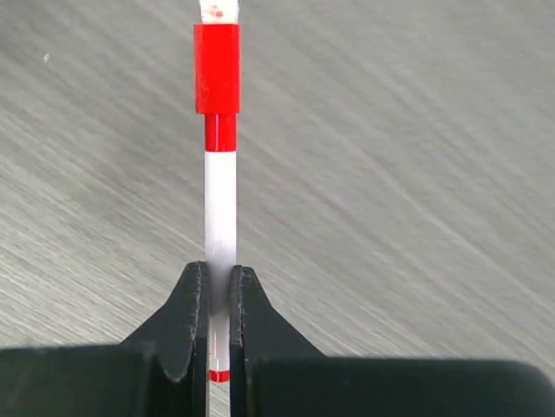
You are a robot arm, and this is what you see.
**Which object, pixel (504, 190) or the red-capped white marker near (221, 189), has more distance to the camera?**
Pixel (504, 190).

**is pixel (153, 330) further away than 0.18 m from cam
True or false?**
False.

